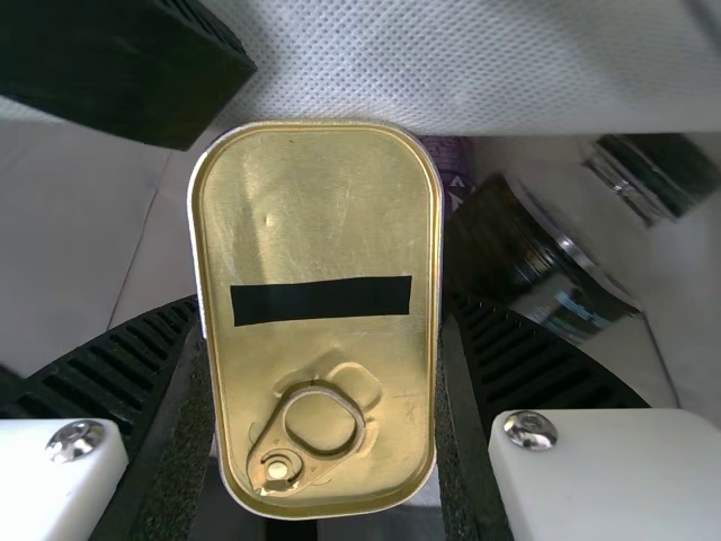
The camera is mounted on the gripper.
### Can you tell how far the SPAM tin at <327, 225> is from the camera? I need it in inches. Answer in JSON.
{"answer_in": 3.9}

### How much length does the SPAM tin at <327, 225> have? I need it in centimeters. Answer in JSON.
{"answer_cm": 9.5}

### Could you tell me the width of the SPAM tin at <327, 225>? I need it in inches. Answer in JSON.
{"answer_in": 2.1}

